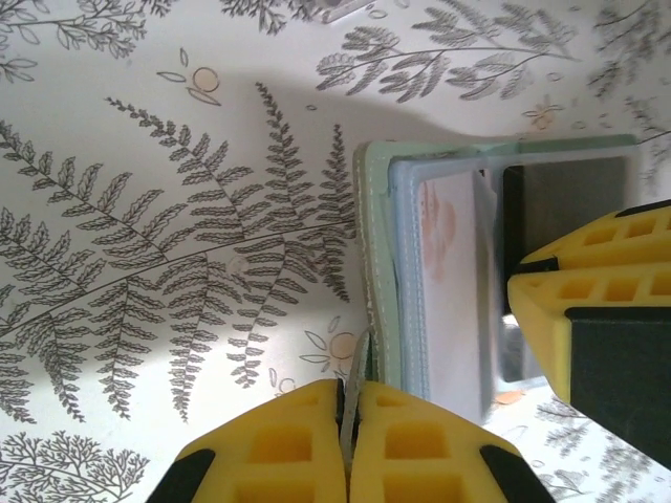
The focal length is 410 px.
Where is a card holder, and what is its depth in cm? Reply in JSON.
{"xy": [404, 182], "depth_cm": 10.6}
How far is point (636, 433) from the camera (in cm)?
11.2
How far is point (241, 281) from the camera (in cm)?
13.5
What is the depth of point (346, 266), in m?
0.15
